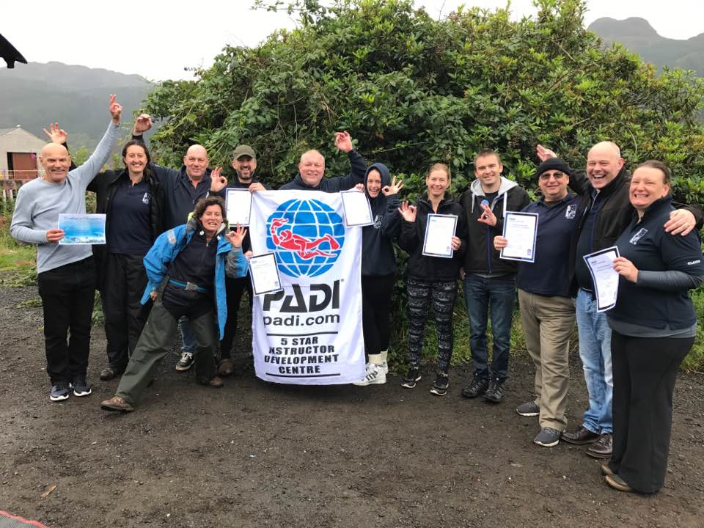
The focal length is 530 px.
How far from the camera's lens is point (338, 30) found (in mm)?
7285

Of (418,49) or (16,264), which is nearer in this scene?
(418,49)

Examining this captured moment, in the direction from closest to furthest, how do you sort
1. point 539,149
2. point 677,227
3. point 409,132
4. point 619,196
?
1. point 677,227
2. point 619,196
3. point 539,149
4. point 409,132

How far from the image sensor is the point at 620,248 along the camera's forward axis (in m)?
3.35

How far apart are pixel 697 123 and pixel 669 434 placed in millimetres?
6453

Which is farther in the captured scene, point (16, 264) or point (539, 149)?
point (16, 264)

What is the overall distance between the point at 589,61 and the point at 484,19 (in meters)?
1.75

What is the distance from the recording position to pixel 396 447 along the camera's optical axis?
402 centimetres

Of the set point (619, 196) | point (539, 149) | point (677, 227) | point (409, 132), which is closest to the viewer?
point (677, 227)

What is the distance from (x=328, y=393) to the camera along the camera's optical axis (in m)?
5.14

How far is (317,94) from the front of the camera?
6.35 metres

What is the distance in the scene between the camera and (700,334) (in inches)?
251

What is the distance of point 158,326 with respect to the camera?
464 centimetres

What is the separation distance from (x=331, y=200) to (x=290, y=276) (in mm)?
803

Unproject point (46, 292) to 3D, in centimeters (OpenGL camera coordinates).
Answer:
(-264, -24, -457)

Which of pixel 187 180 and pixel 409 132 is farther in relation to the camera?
pixel 409 132

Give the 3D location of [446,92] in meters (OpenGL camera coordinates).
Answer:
(1.33, 2.41, -7.41)

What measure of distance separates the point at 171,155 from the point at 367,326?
141 inches

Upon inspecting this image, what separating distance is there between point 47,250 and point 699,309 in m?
7.42

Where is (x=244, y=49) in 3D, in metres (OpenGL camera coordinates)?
(-1.37, 2.74, -6.77)

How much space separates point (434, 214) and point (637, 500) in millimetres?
2587

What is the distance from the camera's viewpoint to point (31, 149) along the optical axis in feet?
155

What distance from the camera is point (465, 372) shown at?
574 centimetres
